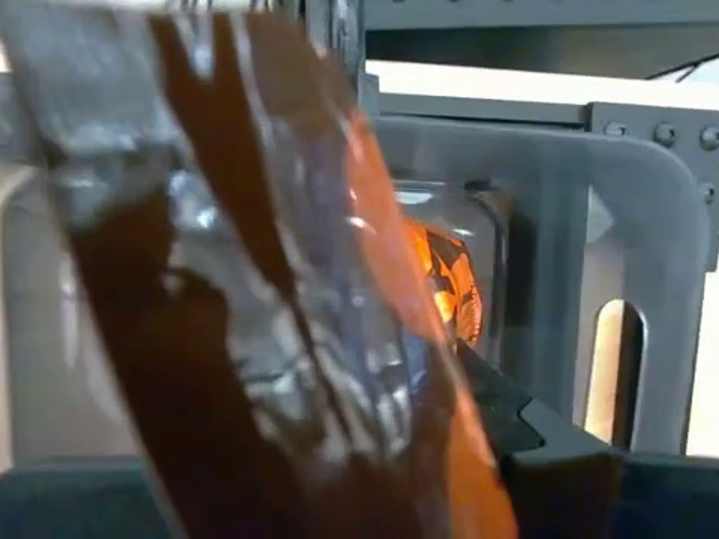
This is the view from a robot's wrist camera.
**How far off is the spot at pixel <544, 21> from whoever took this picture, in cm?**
46.2 cm

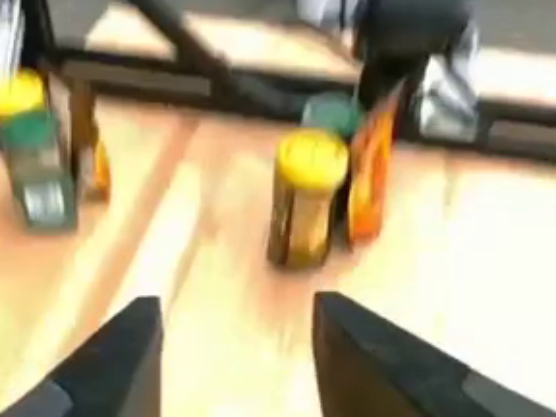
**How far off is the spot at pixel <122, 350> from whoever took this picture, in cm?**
7.9 cm

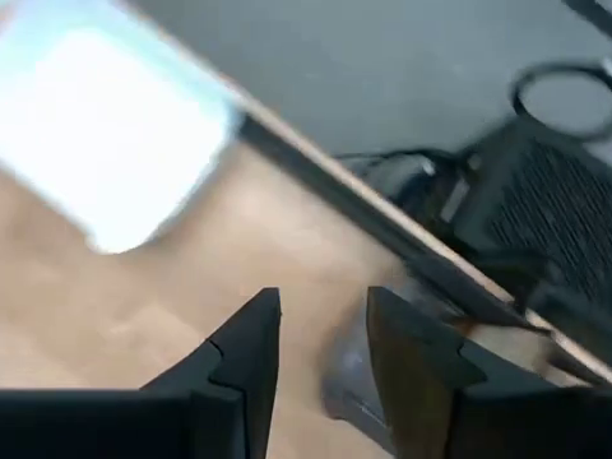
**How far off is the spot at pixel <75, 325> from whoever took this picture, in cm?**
33.9 cm

